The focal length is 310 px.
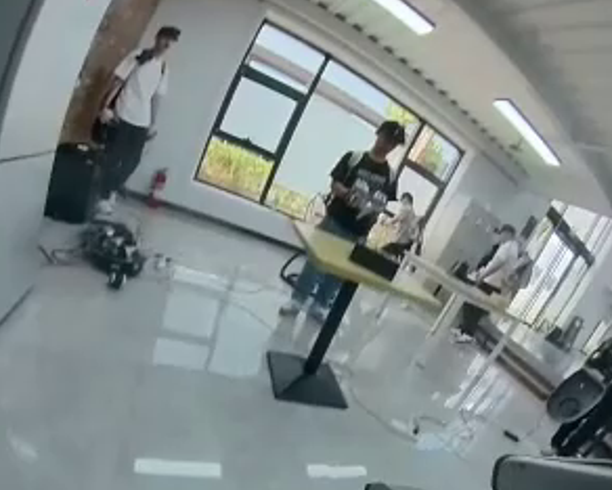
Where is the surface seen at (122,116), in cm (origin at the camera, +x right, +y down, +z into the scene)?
(-159.5, -117.5, 270.7)

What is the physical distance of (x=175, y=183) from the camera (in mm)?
3996

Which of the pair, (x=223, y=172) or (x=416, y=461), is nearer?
(x=416, y=461)

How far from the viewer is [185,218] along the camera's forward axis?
3933 millimetres

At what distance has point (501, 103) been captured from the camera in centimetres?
283.1

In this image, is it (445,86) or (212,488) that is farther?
(445,86)

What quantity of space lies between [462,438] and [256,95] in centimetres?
433.6

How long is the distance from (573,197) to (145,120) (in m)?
5.68

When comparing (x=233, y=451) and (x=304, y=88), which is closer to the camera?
(x=233, y=451)

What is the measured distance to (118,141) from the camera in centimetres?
279.6

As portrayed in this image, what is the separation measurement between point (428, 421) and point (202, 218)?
11.823 feet

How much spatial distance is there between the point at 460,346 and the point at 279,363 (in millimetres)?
2769

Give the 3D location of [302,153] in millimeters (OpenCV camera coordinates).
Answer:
(-57, -1253, 4488)

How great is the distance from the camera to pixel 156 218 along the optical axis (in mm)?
3466

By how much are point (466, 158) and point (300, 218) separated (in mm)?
2858

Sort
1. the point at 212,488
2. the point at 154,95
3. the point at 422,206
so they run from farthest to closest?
the point at 422,206
the point at 154,95
the point at 212,488

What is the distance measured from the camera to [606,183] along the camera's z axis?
3.06 metres

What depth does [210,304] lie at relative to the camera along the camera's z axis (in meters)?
2.04

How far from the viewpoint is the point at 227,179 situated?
170.32 inches

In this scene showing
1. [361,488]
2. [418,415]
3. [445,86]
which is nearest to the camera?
[361,488]

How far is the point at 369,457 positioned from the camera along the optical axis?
1.14 meters

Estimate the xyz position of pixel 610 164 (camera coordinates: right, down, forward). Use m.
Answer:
(3.477, -1.227, 2.815)

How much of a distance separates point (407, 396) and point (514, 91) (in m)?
3.50
